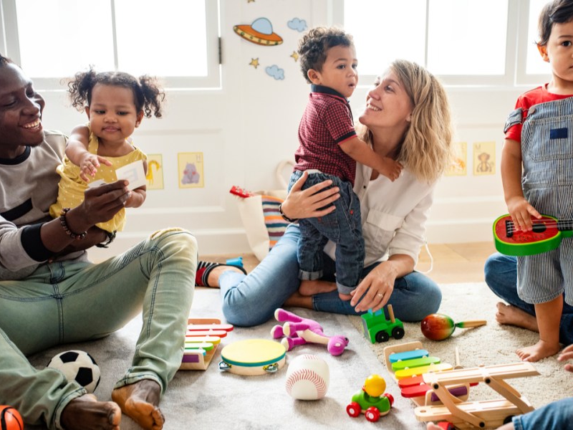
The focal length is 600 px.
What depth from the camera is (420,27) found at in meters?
3.14

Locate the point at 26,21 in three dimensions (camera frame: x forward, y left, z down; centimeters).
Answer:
(292, 124, -93)

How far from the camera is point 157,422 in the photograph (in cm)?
131

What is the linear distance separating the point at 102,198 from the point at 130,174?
0.16 metres

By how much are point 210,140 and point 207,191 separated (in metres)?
0.27

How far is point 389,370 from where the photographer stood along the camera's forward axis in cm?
164

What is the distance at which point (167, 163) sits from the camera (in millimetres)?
3047

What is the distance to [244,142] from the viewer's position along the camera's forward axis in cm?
308

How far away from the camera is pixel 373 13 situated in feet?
10.2

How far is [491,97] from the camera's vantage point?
3.17 meters

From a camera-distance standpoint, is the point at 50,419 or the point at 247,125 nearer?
the point at 50,419

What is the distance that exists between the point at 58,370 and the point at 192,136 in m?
1.81

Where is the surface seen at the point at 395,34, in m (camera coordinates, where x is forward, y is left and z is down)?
(3.14, -0.57, -0.95)

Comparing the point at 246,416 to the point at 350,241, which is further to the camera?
the point at 350,241

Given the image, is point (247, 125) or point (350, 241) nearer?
point (350, 241)

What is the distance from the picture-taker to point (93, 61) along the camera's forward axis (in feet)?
9.83

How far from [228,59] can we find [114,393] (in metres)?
1.99

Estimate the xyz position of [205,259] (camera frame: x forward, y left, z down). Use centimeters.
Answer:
(300, 40, 22)

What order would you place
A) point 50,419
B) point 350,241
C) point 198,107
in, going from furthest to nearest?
1. point 198,107
2. point 350,241
3. point 50,419

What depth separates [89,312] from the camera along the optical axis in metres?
1.70

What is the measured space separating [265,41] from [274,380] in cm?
189

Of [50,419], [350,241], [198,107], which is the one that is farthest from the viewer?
[198,107]

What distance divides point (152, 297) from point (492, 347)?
3.29 ft
